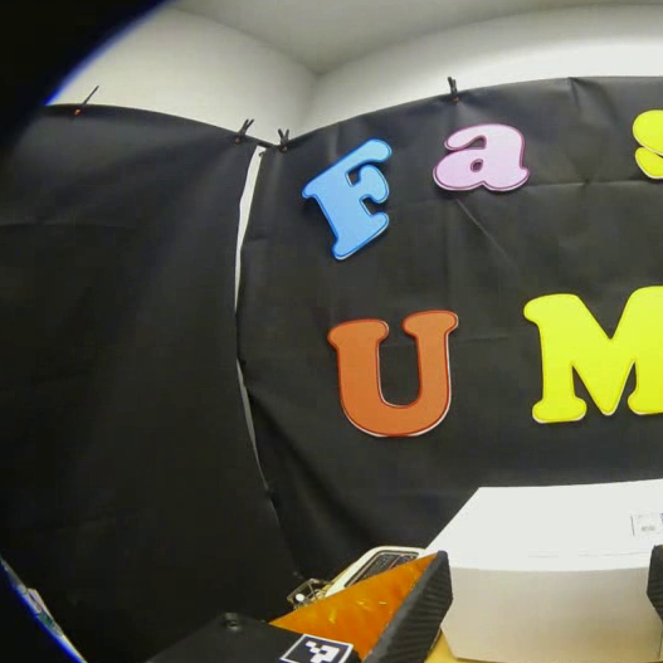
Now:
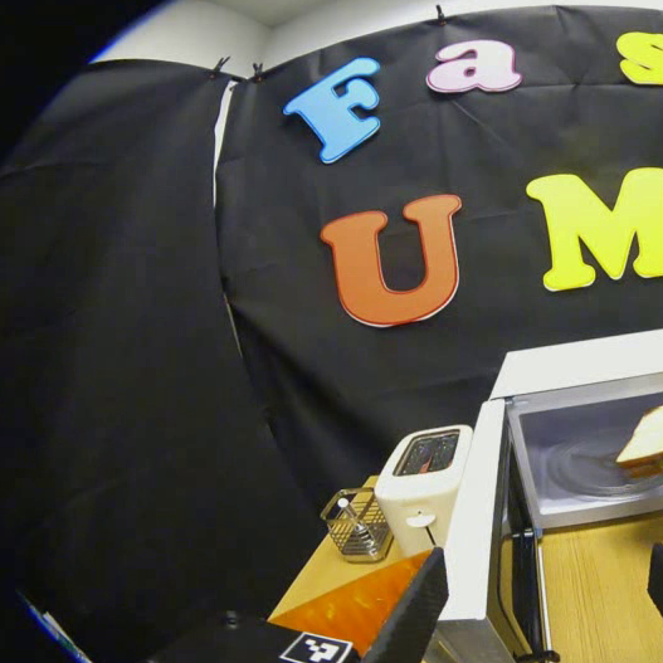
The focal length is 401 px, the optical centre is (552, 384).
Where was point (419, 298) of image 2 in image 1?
[412, 414]
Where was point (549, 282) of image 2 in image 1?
[537, 413]
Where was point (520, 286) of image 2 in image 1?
[510, 413]
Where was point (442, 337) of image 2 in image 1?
[433, 453]
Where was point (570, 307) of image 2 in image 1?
[559, 439]
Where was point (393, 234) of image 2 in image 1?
[392, 346]
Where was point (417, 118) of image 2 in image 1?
[423, 218]
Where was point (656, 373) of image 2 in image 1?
[577, 556]
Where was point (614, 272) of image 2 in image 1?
[606, 407]
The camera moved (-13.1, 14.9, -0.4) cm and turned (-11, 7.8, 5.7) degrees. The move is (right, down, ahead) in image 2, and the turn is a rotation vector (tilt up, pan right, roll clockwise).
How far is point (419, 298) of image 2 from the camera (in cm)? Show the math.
Match in image 1: (412, 414)
Lens distortion: too large to triangulate
Estimated depth ≈ 75.9 cm
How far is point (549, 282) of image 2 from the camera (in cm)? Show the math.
Match in image 1: (537, 413)
Lens distortion: too large to triangulate
Estimated depth ≈ 79.8 cm
